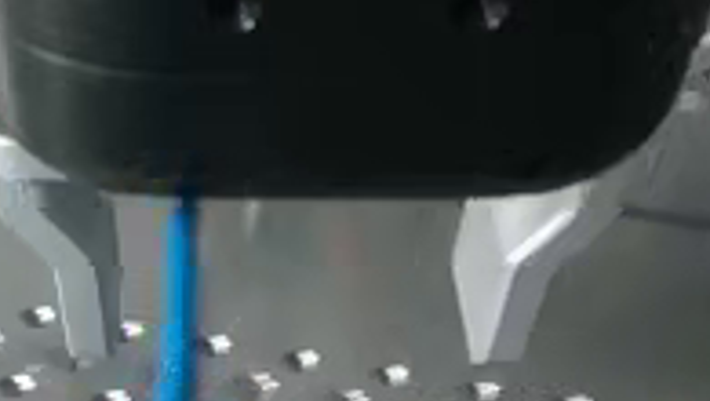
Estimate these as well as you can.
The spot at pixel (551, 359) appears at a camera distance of 26.1 cm.
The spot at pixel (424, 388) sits 24.6 cm from the camera.
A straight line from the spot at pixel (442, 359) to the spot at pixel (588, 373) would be 3.3 cm long.
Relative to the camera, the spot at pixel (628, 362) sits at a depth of 26.4 cm.
